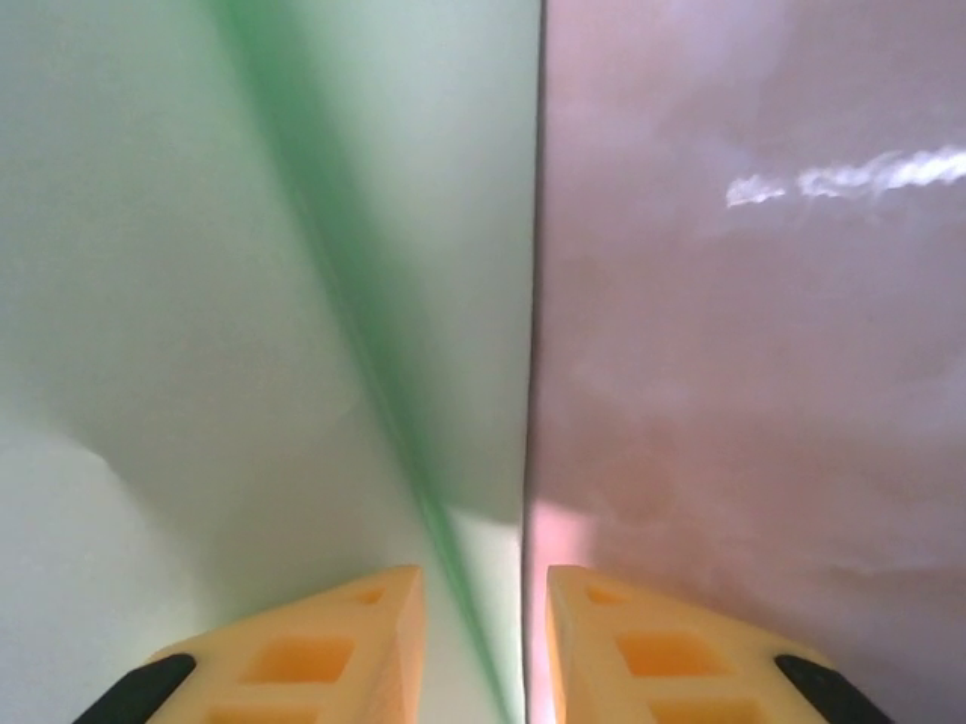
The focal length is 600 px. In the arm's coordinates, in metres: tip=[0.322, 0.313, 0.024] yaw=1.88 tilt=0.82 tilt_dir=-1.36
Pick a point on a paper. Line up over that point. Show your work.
Paper: at (151, 302)
Where the gripper would land: (536, 559)
Gap right in the picture: about -0.019 m
Gap up in the picture: about 0.050 m
Picture right, in the arm's axes = (cos(yaw), sin(yaw)) = (cos(1.88), sin(1.88)) = (-0.304, 0.953)
Picture up, in the arm's axes = (-sin(yaw), cos(yaw)) = (-0.953, -0.304)
Move = gap right * picture right + gap up * picture up = -0.019 * (-0.304, 0.953) + 0.050 * (-0.953, -0.304) = (-0.042, -0.033) m
New position = tip + move = (0.322, 0.313) + (-0.042, -0.033) = (0.280, 0.280) m
Distance to move = sqrt((-0.042)^2 + (-0.033)^2) = 0.053 m
Lined up already (within 0.02 m)? 0.053 >= 0.02, so no
